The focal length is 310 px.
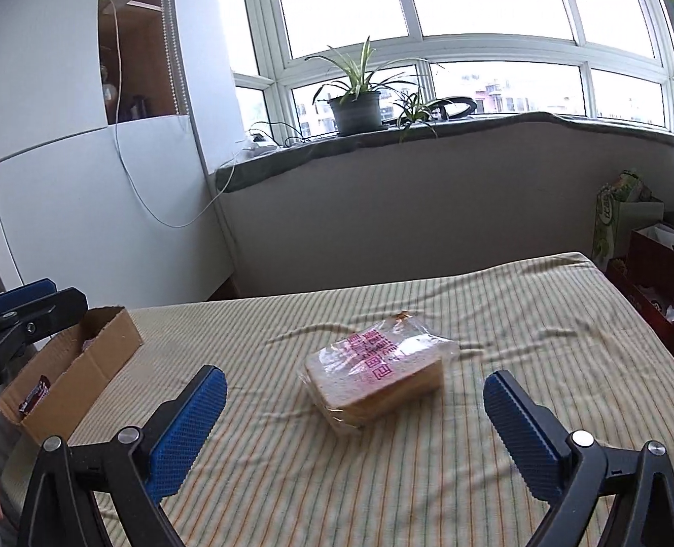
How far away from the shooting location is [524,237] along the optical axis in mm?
722

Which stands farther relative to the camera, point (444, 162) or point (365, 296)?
point (444, 162)

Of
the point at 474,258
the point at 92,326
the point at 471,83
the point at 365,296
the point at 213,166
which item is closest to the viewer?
the point at 365,296

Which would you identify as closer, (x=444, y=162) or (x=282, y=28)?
(x=444, y=162)

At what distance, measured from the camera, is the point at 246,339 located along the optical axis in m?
0.368

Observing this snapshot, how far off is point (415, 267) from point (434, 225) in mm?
129

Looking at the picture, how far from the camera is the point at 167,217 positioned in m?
0.696

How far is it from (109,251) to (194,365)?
1.258ft

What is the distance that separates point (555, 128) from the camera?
1.900 ft

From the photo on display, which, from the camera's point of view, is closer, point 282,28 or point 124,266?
point 124,266

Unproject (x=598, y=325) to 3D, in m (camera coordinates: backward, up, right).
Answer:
(-0.225, -0.050, 0.258)

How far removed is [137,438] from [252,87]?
1503mm

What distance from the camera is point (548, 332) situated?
25.0 centimetres

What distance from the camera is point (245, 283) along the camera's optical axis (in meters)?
0.990

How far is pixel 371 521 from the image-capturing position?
146mm

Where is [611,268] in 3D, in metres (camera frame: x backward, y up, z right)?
(-0.587, 0.019, 0.724)

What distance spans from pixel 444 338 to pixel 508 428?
0.221 m

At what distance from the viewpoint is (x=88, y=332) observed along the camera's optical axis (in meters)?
0.433

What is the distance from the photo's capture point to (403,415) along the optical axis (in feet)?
0.727

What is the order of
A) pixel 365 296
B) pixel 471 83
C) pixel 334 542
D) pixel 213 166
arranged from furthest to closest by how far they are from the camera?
1. pixel 471 83
2. pixel 213 166
3. pixel 365 296
4. pixel 334 542

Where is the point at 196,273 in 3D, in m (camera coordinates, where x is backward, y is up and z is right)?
(-0.795, 0.001, -0.385)

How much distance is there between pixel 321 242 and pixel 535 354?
0.671 metres

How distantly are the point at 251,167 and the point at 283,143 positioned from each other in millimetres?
680
